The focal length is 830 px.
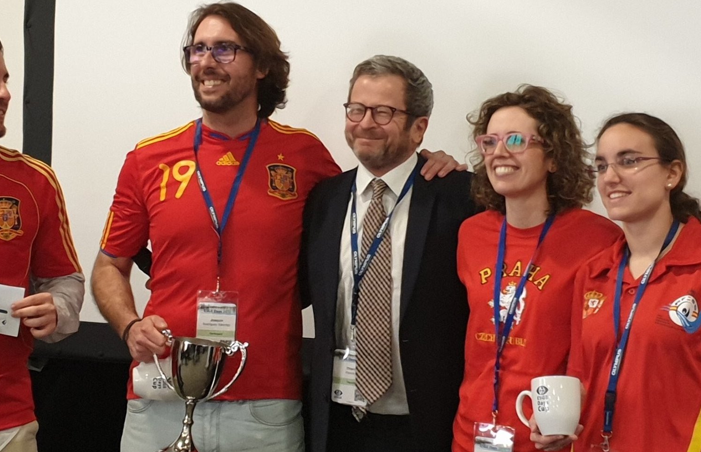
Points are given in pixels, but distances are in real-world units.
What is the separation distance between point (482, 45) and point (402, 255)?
0.92m

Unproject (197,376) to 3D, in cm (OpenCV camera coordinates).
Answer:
(-41, 40, 217)

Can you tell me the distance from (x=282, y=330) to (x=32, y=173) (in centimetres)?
91

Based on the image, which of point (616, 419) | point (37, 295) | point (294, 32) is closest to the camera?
point (616, 419)

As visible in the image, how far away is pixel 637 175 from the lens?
6.55ft

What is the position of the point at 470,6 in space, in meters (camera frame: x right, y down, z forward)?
(0.41, -0.75, 2.86)

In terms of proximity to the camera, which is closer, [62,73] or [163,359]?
[163,359]

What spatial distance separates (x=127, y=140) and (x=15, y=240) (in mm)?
951

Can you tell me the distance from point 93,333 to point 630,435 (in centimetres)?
214

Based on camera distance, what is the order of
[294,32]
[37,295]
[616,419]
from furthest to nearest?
[294,32] > [37,295] > [616,419]

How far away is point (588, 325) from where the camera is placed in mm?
2015

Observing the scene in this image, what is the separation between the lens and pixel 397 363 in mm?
2255

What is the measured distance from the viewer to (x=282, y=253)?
2.45 metres

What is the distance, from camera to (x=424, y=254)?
230 centimetres

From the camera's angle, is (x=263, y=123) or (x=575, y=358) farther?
(x=263, y=123)

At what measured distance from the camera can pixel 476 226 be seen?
2.32m

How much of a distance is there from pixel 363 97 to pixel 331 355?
2.45 feet

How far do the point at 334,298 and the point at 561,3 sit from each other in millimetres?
1257

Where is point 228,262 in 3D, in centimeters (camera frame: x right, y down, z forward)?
(-36, 11, 240)

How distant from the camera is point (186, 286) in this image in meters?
2.40

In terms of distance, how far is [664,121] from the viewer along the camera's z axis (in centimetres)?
233

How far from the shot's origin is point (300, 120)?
120 inches
